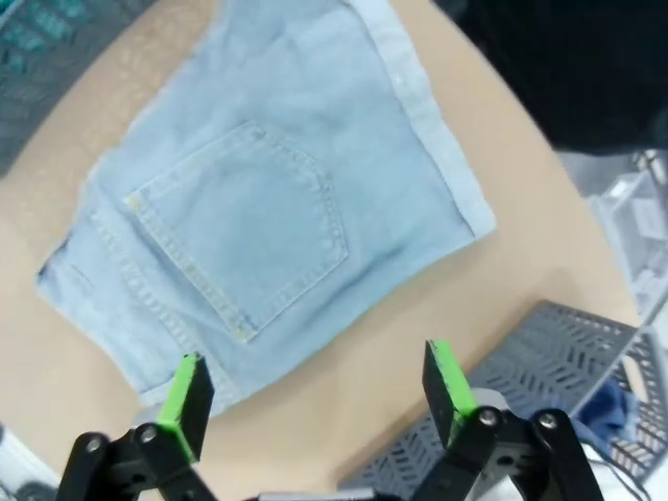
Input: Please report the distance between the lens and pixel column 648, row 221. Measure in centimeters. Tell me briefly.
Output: Seen from the camera, pixel column 648, row 221 lies at a depth of 129.6 centimeters.
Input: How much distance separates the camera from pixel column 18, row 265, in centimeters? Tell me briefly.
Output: Pixel column 18, row 265 sits 25.0 centimeters from the camera.
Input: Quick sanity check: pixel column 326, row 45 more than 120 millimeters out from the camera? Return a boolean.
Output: true
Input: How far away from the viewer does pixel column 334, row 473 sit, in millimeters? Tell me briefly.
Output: From the viewpoint of this photo, pixel column 334, row 473 is 323 millimeters away.
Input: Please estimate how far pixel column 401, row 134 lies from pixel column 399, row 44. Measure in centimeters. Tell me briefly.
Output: The distance of pixel column 401, row 134 from pixel column 399, row 44 is about 6.5 centimeters.
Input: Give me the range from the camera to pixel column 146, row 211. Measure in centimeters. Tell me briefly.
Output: The camera sees pixel column 146, row 211 at a depth of 23.3 centimeters.
